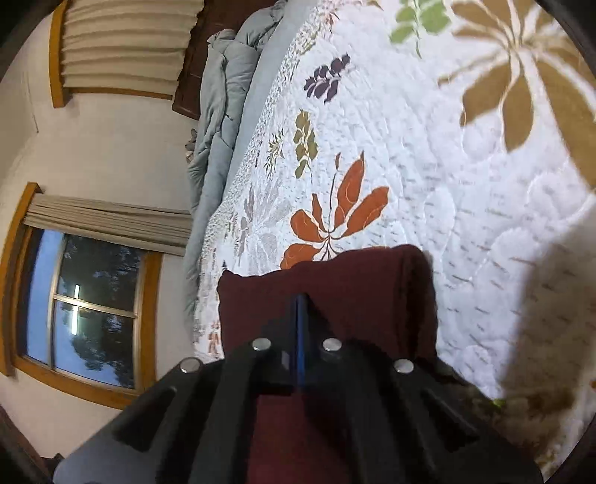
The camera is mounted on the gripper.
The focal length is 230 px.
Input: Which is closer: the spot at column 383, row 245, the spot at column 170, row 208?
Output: the spot at column 383, row 245
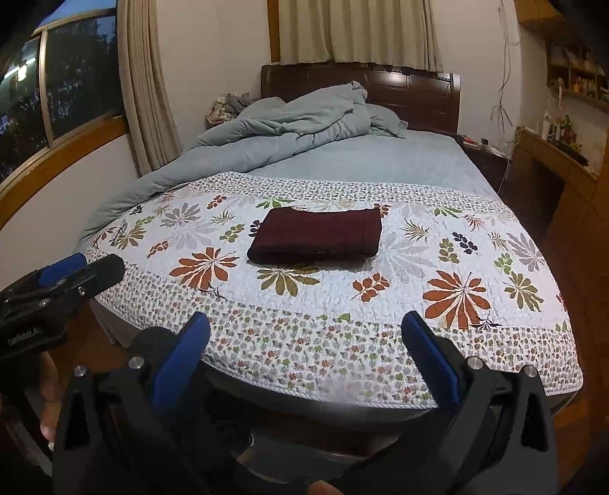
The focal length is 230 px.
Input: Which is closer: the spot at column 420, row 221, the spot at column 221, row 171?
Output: the spot at column 420, row 221
